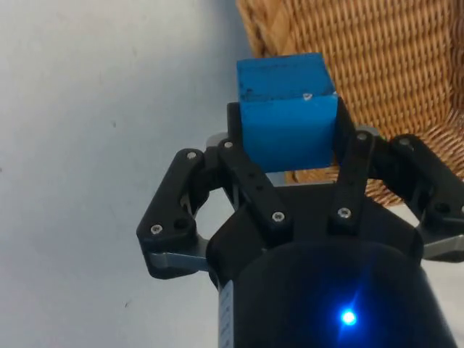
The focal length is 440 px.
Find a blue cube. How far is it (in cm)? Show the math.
Location: (286, 109)
Opposite edges: (241, 118), (337, 108)
Span in pixels = √((337 − 241)² + (118 − 108)²) = 97 px
Real span ≈ 4.2 cm
Depth = focal length × real span / span in pixels = 440 × 4.2 / 97 = 19.1 cm
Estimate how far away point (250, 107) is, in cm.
19.1
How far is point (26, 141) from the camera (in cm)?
38.8
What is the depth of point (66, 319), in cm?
54.3
